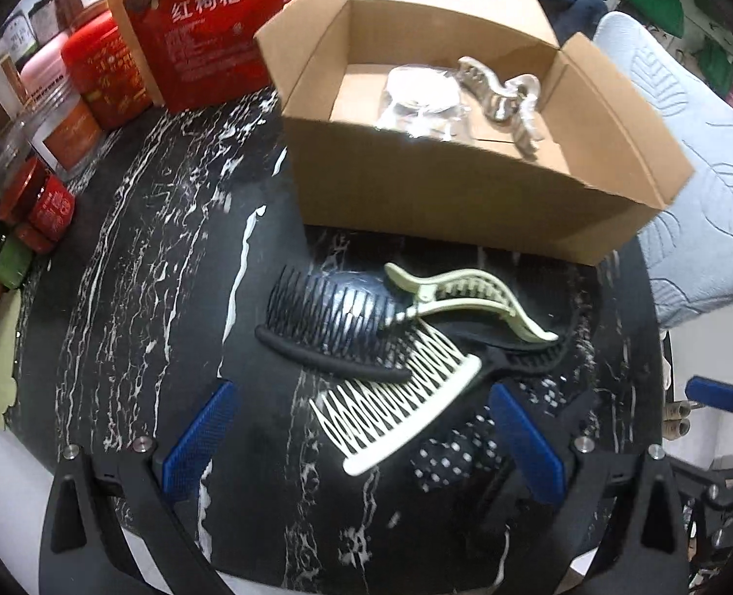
Operator: Using depth, how far is the counter seen at (144, 280) from the box seen at (451, 192), in m? Round it.
Robot: 0.22
Operator: Find which of the cream comb seen at (403, 407) and the spot at (204, 171) lies farther from the camera.
Robot: spot at (204, 171)
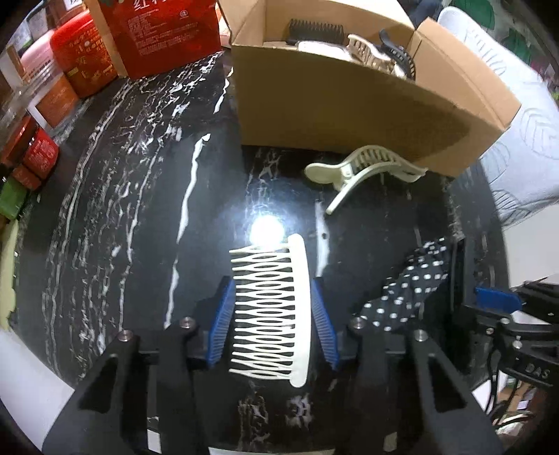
Operator: Using depth, how far is the spot at (337, 235) from the spot at (291, 207), in m? Round it.
Robot: 0.04
Operator: Find which of the spot at (337, 235) and the cardboard box seen at (342, 104) lies farther from the camera.
Robot: spot at (337, 235)
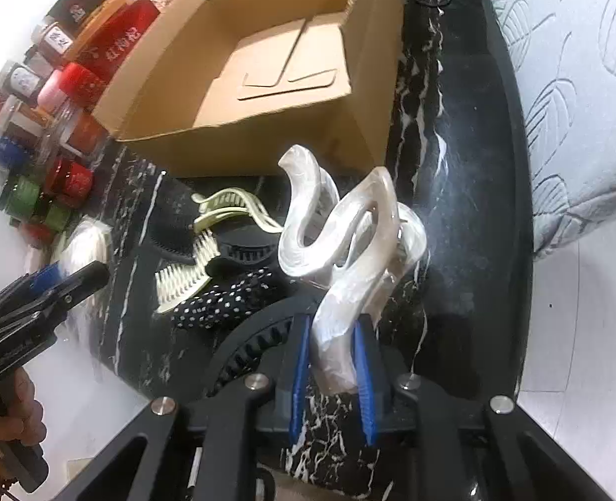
Operator: Using depth, how far is the spot at (237, 234) from the cream comb clip seen at (183, 281), in m? Round it.
Robot: 0.07
Operator: Find which of the spot at (255, 151) and the cream comb clip seen at (183, 281) lies farther from the camera.
Robot: cream comb clip seen at (183, 281)
